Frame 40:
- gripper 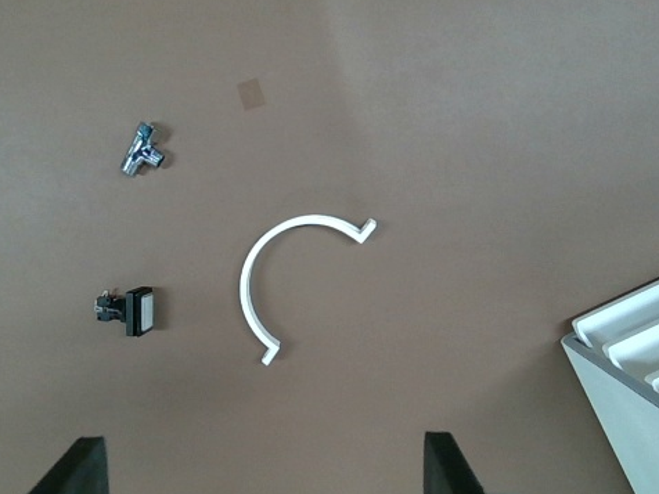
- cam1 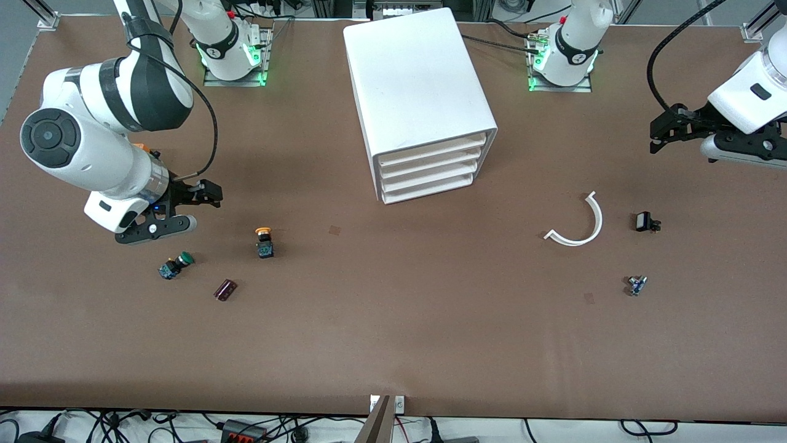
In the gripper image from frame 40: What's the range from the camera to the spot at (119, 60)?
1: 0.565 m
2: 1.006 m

1

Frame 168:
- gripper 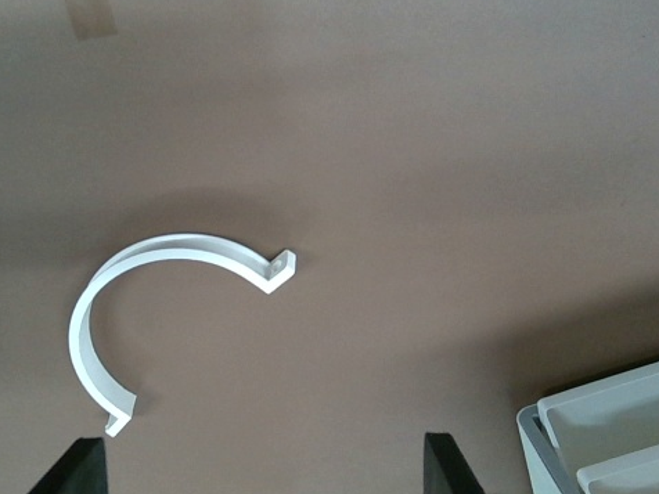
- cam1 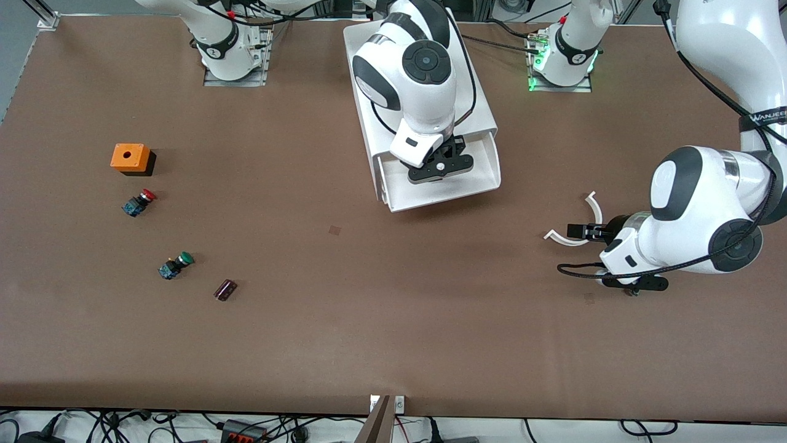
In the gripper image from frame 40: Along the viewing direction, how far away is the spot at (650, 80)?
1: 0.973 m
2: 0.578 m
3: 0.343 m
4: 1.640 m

2

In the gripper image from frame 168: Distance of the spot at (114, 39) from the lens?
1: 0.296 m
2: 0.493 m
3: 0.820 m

1

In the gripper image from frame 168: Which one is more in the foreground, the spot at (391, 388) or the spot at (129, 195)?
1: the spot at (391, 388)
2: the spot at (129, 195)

2

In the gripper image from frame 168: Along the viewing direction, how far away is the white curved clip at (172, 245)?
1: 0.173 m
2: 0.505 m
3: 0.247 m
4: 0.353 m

4

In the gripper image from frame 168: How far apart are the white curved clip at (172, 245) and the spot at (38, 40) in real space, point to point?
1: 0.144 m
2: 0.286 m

1

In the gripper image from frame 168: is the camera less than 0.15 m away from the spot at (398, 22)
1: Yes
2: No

2

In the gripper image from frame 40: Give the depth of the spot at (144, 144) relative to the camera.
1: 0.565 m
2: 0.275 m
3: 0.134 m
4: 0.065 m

1

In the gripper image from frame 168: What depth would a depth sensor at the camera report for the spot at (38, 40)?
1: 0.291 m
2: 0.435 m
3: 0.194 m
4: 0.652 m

1

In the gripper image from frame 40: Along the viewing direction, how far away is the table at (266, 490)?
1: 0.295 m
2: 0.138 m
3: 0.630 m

3

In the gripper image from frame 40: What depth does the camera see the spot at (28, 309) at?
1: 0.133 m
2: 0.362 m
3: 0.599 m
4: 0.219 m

3

